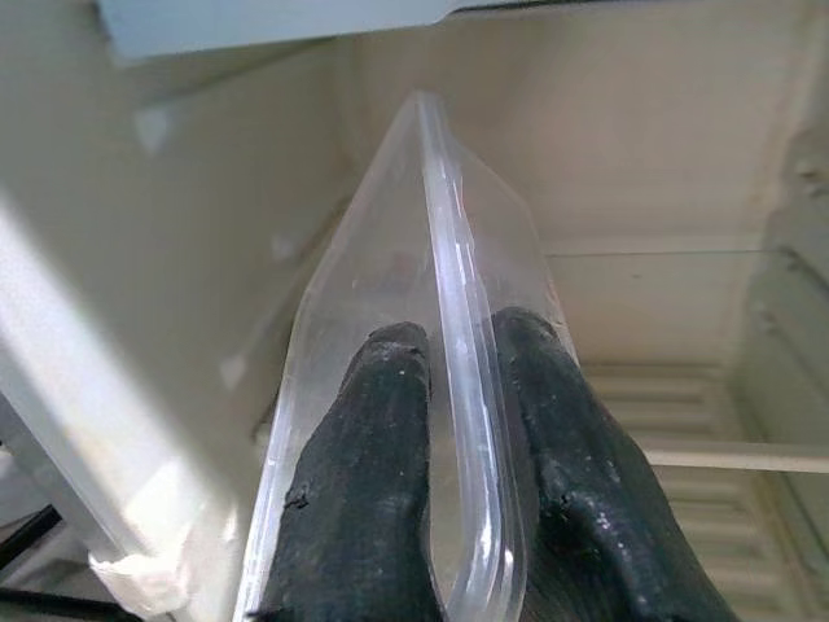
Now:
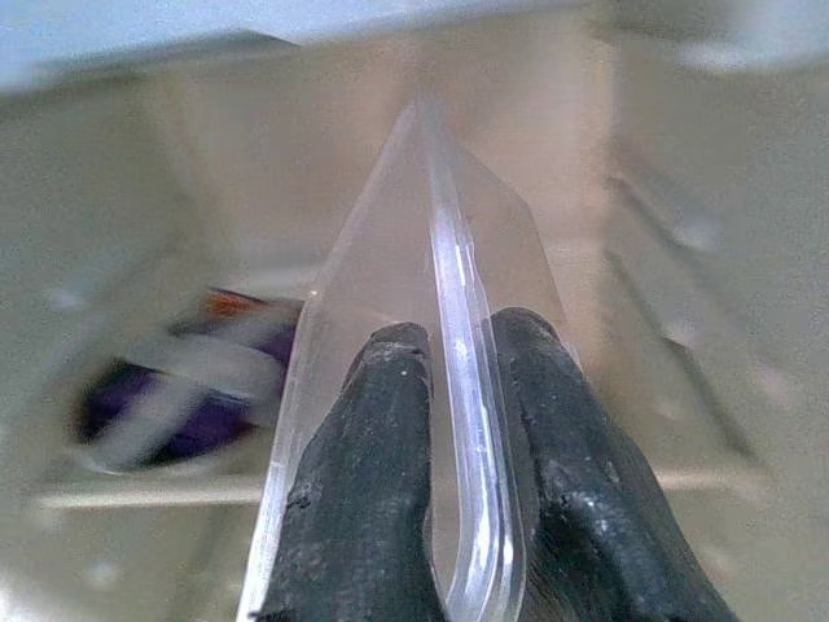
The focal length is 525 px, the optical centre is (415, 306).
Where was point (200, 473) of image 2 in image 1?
hidden
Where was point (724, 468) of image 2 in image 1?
out of view
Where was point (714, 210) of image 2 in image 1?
out of view
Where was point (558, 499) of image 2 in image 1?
on the gripper
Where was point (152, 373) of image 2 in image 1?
hidden
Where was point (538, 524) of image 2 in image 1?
on the gripper
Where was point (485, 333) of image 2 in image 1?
moved
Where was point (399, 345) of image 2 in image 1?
moved
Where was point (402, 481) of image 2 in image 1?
on the gripper
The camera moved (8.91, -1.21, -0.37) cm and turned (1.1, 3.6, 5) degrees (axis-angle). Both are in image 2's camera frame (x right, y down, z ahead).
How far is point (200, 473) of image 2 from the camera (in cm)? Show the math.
Match in image 1: hidden, so can't triangulate
Depth by eye ≈ 27.5 cm
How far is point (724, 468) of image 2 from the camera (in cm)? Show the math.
Match in image 1: out of view, so can't triangulate
Depth by eye ≈ 25.3 cm
